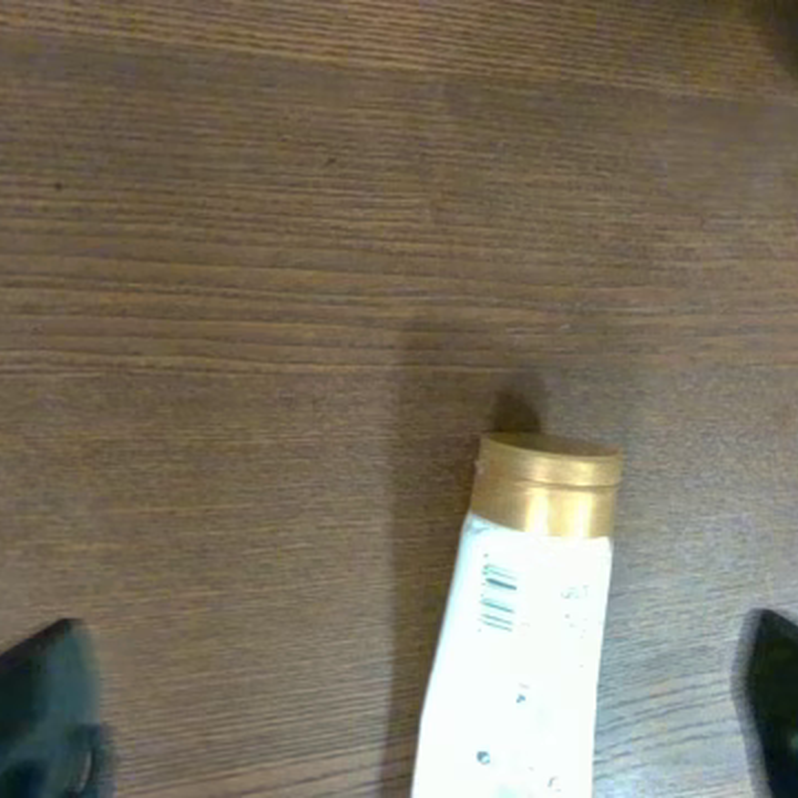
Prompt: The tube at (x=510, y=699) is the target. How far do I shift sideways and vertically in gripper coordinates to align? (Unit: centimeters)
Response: 3.0 cm right, 12.2 cm down

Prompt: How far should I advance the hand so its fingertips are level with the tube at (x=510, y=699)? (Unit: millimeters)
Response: 100 mm

